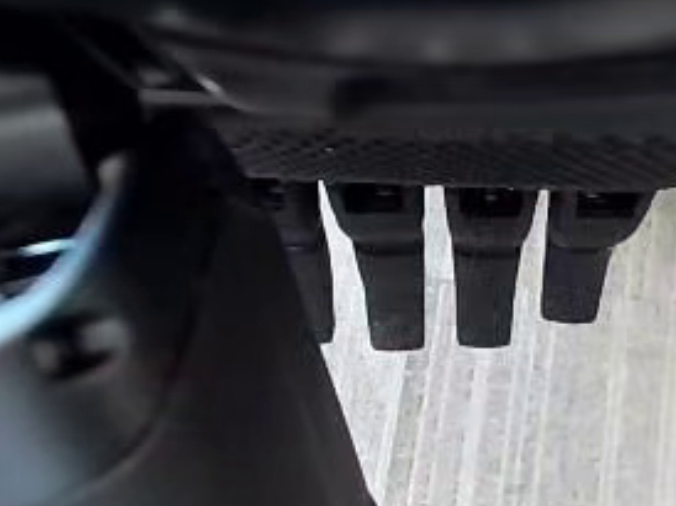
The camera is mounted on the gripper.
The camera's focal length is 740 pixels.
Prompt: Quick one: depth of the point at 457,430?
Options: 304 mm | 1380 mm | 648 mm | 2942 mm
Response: 648 mm

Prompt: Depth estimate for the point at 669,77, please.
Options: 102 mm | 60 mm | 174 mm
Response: 60 mm

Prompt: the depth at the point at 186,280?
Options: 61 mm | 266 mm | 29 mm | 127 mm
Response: 61 mm

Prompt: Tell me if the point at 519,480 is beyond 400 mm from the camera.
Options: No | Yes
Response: Yes

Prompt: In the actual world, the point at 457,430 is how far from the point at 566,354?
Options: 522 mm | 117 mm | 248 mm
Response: 117 mm

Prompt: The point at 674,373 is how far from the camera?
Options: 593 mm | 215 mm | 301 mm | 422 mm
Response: 593 mm

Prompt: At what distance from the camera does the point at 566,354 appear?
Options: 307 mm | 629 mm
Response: 629 mm

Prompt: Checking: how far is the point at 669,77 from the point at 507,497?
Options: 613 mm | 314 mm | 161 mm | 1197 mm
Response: 613 mm

